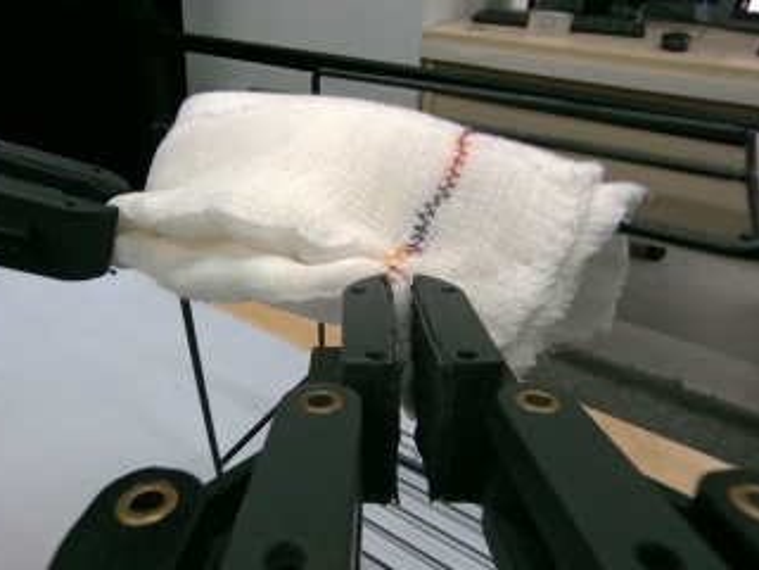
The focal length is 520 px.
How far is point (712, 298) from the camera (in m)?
1.621
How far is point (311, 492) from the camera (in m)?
0.051
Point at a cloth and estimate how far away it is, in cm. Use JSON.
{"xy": [311, 193], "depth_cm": 12.5}
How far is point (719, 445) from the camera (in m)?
1.160
